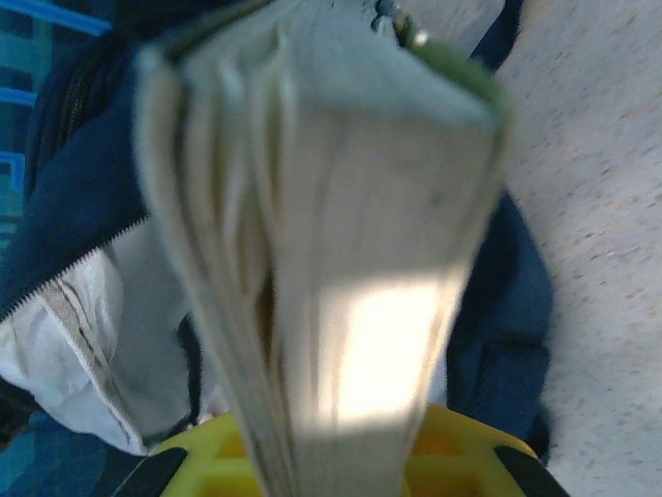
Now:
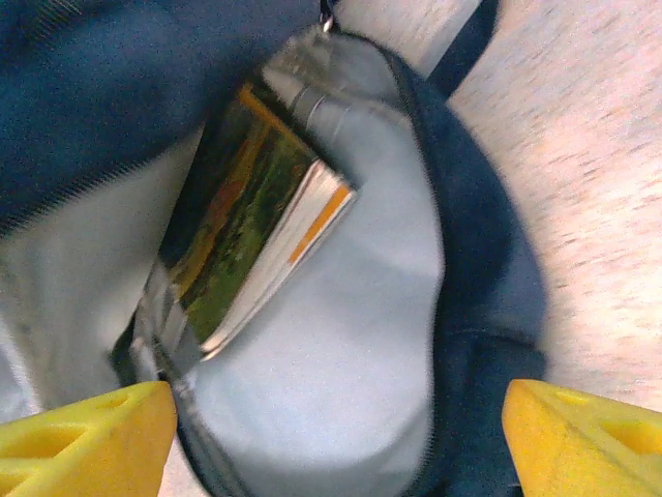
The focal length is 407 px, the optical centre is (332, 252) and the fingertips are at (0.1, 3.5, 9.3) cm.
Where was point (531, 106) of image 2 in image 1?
[553, 106]
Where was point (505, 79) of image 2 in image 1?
[530, 78]
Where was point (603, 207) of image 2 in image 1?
[618, 204]
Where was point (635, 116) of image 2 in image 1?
[648, 118]
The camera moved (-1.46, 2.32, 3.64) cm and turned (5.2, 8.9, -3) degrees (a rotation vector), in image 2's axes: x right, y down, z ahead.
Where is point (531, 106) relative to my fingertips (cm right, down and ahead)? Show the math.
Match in image 1: (553, 106)
Lens distortion: small
Corrected for the turn = (553, 106) rotated by (-5.2, -8.9, 3) degrees = (478, 164)
Parallax in y = 164 − 106 = 58 px
Pixels from centre = 164 − 252 = -88 px
Depth = (focal length × move down − pixels from centre × move ahead) / parallax = (407 × 2.32 − (-88) × 3.64) / 58 = (944.24 − (-320.32)) / 58 = 1264.56 / 58 = 21.8 cm
Right of the camera = (x − centre x) × depth / focal length = (531 − 332) × 21.8 / 407 = 10.7 cm
Down from the camera = (y − centre y) × depth / focal length = (106 − 252) × 21.8 / 407 = -7.8 cm
Offset = (right, down, depth) − fingertips = (10.7, -7.8, 21.8) − (0.1, 3.5, 9.3) = (10.6, -11.3, 12.5) cm
Would the fingertips close on that exact spot? no
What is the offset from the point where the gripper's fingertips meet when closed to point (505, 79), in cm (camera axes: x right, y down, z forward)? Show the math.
Match in image 1: (530, 78)
Lens distortion: small
Corrected for the turn = (530, 78) rotated by (-5.2, -8.9, 3) degrees = (459, 137)
Parallax in y = 137 − 79 = 58 px
Pixels from centre = 137 − 252 = -115 px
Depth = (focal length × move down − pixels from centre × move ahead) / parallax = (407 × 2.32 − (-115) × 3.64) / 58 = (944.24 − (-418.6)) / 58 = 1362.84 / 58 = 23.5 cm
Right of the camera ≈ 10.1 cm
Down from the camera ≈ -10.1 cm
Offset = (right, down, depth) − fingertips = (10.1, -10.1, 23.5) − (0.1, 3.5, 9.3) = (10.0, -13.6, 14.2) cm
Would the fingertips close on that exact spot? no
